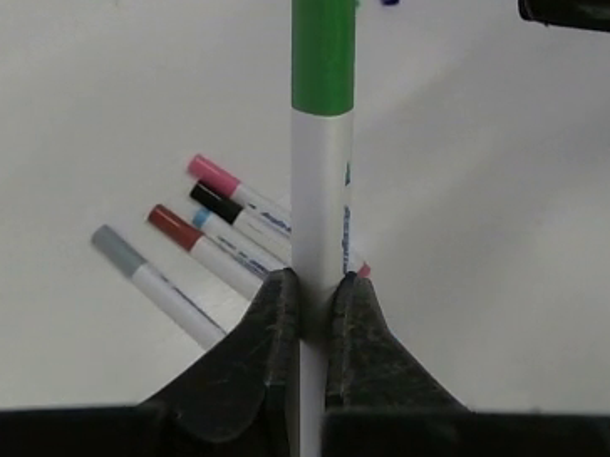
As the crow flies, the green cap at <322, 29> to pixel <240, 402> is 74 mm.
The green cap at <322, 29> has a depth from the camera of 123 mm.
The distance between the lens and pixel <247, 344> is 102 mm.
